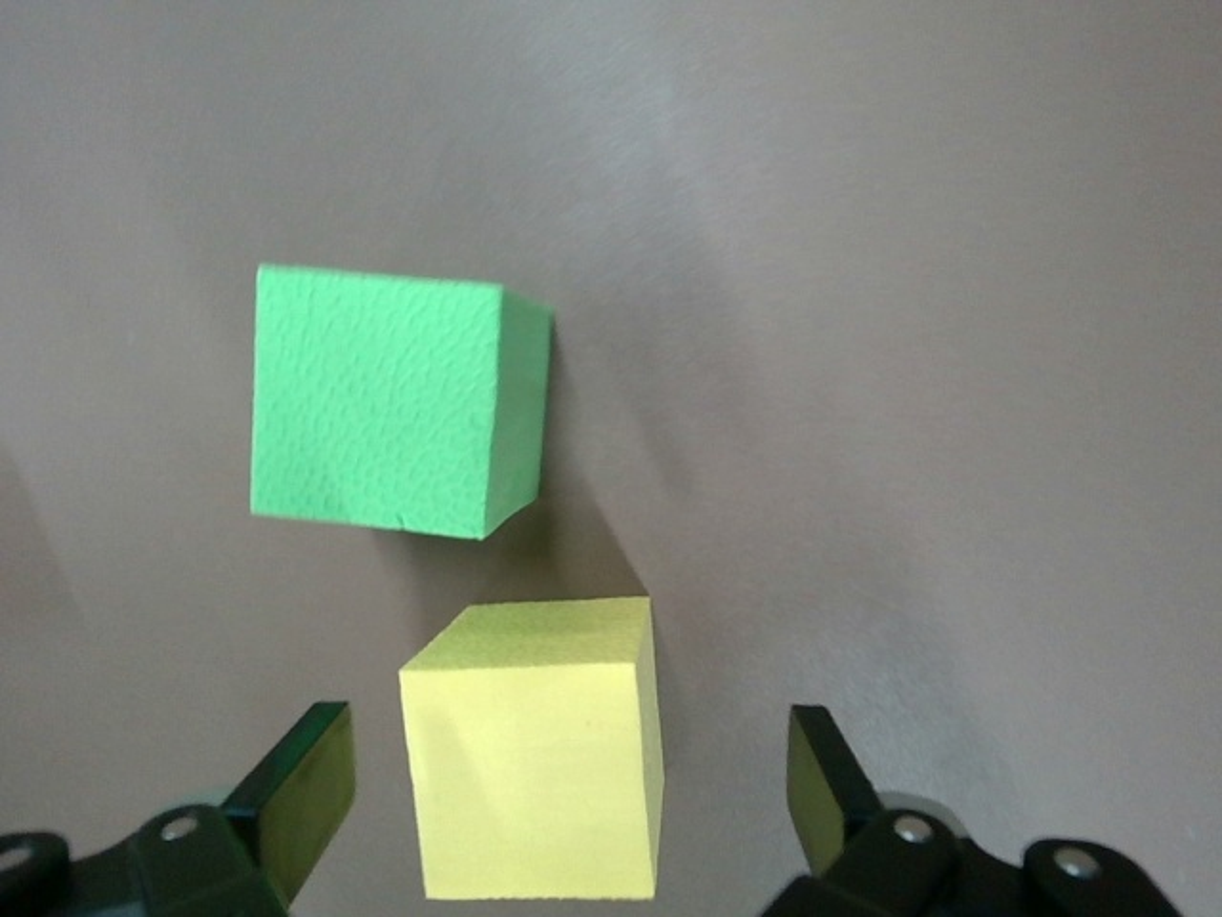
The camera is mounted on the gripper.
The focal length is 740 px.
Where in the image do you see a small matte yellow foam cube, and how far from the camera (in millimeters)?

(537,749), 184 mm

